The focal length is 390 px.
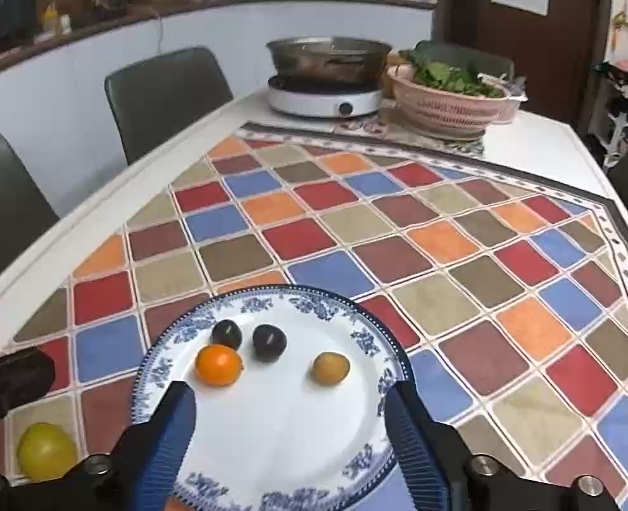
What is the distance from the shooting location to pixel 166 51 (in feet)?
3.98

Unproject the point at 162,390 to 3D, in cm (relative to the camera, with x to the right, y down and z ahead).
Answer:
(-11.7, 10.4, 27.4)

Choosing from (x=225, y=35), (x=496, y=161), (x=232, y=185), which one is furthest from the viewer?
(x=225, y=35)

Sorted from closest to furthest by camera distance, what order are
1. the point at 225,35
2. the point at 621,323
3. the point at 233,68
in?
the point at 621,323 → the point at 225,35 → the point at 233,68

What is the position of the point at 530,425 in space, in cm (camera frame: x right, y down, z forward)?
(17.7, 13.2, 25.8)

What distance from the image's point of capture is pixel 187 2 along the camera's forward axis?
1340mm

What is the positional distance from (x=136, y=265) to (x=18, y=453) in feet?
0.83

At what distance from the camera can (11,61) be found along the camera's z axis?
0.67 m

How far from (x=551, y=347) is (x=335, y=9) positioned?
71.05 inches

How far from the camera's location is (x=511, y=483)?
0.225 ft

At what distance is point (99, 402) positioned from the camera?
10.58 inches

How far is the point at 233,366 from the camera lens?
11.05 inches

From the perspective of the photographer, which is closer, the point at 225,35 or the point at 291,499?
the point at 291,499

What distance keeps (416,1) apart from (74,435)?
201.9cm

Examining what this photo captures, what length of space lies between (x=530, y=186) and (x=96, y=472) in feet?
2.21

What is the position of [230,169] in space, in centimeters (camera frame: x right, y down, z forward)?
(-12.8, -13.4, 58.4)

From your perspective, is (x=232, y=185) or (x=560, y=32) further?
(x=560, y=32)

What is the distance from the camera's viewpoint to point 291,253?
0.42 metres

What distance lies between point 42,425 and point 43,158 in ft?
3.09

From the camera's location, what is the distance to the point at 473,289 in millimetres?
381

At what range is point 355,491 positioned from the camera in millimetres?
214

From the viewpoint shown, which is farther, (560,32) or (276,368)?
(560,32)

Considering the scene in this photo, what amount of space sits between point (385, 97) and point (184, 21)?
37.45 inches
